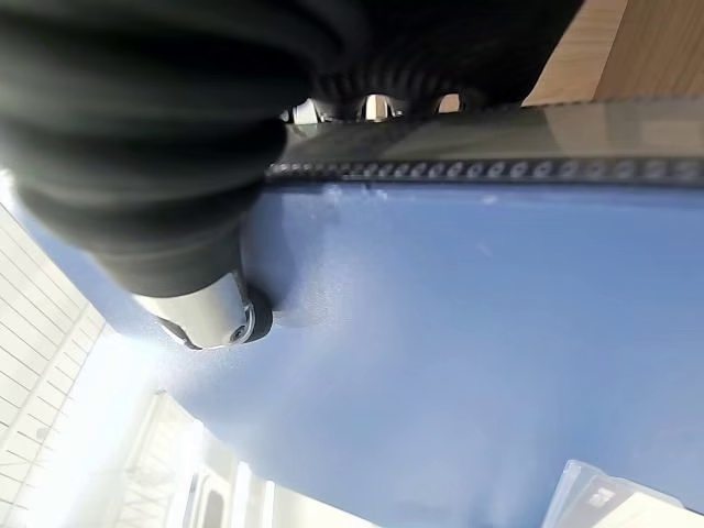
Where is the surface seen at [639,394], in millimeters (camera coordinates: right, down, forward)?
(74, 27, 84)

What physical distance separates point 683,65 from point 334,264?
0.571 m

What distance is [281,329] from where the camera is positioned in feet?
0.371

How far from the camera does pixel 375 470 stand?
0.160 metres

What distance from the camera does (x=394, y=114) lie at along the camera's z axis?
9.1 cm

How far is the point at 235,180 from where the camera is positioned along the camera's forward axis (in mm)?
67

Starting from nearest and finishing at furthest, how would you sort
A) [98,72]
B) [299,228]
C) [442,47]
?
[98,72] → [442,47] → [299,228]

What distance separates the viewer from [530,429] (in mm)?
111

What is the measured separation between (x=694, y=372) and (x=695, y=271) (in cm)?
3.1

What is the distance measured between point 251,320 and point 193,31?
7.0 centimetres

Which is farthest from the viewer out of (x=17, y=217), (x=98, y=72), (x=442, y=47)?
(x=17, y=217)

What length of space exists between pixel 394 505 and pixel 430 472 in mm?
52

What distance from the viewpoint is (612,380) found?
85mm

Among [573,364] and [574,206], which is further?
[573,364]

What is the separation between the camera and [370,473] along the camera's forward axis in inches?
6.48

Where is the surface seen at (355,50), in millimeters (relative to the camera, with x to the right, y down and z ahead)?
(4, -42, 63)

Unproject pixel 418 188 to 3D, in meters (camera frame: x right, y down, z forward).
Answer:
(0.017, -0.019, 0.070)

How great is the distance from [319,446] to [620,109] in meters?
0.162

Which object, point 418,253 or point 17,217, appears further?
point 17,217

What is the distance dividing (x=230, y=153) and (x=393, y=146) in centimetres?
3.6

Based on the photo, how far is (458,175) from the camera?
0.066m

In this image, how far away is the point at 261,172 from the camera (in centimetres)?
7.1

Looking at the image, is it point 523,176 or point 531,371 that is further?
point 531,371
